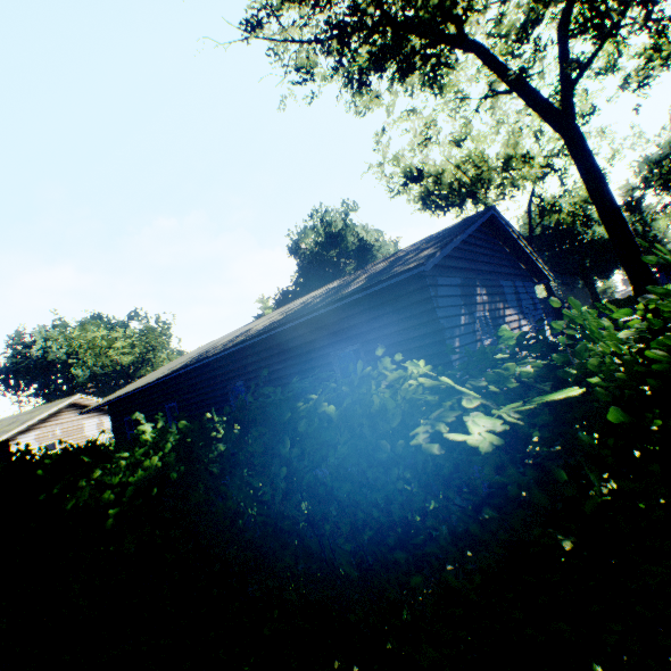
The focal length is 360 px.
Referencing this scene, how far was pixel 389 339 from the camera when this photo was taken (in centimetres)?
838

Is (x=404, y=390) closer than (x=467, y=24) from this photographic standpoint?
Yes

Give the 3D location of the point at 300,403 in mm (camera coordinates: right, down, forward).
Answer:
(-210, 410, 2219)

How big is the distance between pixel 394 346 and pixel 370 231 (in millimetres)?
65144

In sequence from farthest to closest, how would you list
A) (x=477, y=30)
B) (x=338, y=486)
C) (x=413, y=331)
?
(x=477, y=30) > (x=413, y=331) > (x=338, y=486)

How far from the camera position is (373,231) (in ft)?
228

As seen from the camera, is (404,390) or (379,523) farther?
(379,523)

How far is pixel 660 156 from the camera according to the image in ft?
245

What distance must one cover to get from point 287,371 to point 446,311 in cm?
496

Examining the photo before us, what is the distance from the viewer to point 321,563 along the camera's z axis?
102 inches

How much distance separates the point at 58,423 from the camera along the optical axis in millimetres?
28195

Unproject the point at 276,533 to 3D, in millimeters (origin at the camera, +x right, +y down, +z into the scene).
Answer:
(-432, 1463, 2706)

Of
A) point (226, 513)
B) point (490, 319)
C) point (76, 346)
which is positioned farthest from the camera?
point (76, 346)

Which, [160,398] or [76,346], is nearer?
[160,398]

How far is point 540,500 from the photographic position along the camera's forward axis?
5.25 feet

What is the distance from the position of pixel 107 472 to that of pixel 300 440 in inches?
77.6

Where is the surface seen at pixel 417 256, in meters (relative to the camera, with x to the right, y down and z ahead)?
(1.73, -1.66, 7.63)

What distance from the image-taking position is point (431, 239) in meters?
10.7

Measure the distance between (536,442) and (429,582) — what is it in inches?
70.1

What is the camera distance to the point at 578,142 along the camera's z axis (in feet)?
38.0

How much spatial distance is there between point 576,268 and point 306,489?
6936cm

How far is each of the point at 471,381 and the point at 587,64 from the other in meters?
14.6

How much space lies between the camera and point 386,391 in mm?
2177
